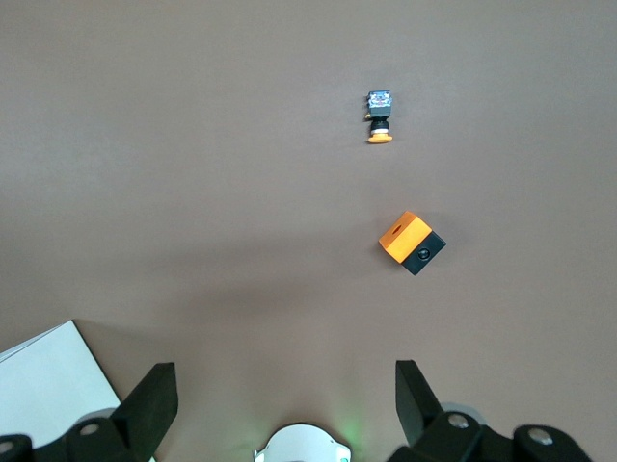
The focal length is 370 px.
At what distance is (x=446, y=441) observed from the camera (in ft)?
0.316

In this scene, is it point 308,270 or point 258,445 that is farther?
point 258,445

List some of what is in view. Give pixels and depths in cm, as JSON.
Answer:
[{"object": "orange cube", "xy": [413, 242], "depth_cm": 57.4}, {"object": "orange-capped button", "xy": [380, 115], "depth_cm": 58.8}]

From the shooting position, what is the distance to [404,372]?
0.468 ft

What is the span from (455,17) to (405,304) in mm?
479

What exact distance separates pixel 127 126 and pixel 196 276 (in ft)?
0.930

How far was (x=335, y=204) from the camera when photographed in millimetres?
641

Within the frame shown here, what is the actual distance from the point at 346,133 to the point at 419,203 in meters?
0.172

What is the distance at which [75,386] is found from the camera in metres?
0.634

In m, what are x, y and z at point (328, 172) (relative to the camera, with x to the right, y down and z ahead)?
(0.029, -0.101, 0.632)

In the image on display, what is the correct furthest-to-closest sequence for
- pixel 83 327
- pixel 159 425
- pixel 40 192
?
pixel 83 327 > pixel 40 192 > pixel 159 425

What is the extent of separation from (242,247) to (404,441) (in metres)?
0.492

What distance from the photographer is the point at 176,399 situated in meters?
0.160

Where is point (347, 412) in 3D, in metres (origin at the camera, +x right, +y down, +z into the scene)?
(0.071, 0.347, 0.715)

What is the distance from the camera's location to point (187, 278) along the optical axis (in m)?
0.675

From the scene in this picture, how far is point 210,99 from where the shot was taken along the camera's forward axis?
0.616 meters

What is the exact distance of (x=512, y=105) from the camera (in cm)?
60.2

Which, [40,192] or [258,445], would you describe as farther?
[258,445]
